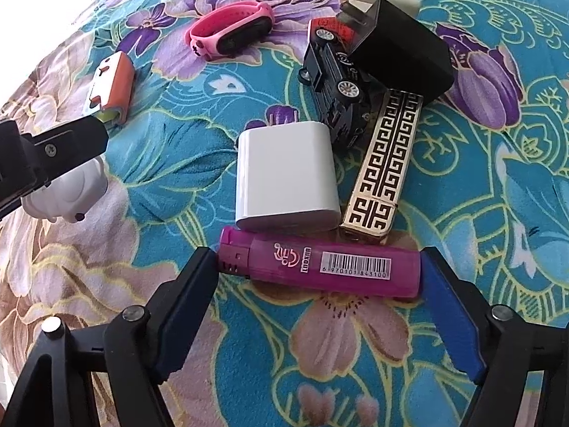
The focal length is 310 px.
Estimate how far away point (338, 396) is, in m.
0.097
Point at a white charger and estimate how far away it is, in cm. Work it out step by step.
Location: (286, 166)
Edges: (278, 125), (290, 233)
Span in the image = √((290 - 278)² + (233 - 125)²) = 109 px
Real span ≈ 4.6 cm
Distance from the camera = focal length × real span / span in the image = 310 × 4.6 / 109 = 13.1 cm
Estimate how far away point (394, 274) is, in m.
0.110
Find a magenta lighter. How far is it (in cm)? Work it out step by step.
Location: (361, 269)
Edges: (316, 289), (322, 240)
Span in the image = √((322 - 316)² + (289 - 240)²) = 49 px
Real span ≈ 1.9 cm
Distance from the camera = focal length × real span / span in the image = 310 × 1.9 / 49 = 12.0 cm
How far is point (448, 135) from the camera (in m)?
0.152
